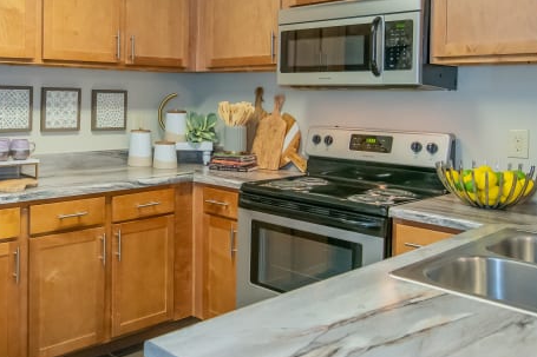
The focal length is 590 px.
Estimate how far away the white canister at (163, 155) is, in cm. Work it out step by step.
Edge pixels: (164, 141), (164, 170)
Physical size ~ 16.8 cm
Size in the image = 170 - 141 = 29 px
Distance from the camera = focal length * physical size / size in the image = 590 * 16.8 / 29 = 341.8 cm
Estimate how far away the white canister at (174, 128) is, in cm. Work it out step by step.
Edge pixels: (176, 110), (176, 143)
Physical size ~ 20.5 cm
Size in the image = 143 - 110 = 33 px
Distance from the camera = focal length * physical size / size in the image = 590 * 20.5 / 33 = 366.5 cm
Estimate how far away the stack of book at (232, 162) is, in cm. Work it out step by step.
Edge pixels: (209, 161), (256, 164)
Physical size ~ 26.6 cm
Size in the image = sqrt((256 - 209)**2 + (164 - 161)**2) = 47 px
Distance from the camera = focal length * physical size / size in the image = 590 * 26.6 / 47 = 333.9 cm
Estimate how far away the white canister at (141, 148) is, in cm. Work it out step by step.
Edge pixels: (140, 129), (139, 167)
Physical size ~ 22.3 cm
Size in the image = sqrt((140 - 139)**2 + (167 - 129)**2) = 38 px
Distance from the camera = focal length * physical size / size in the image = 590 * 22.3 / 38 = 346.2 cm
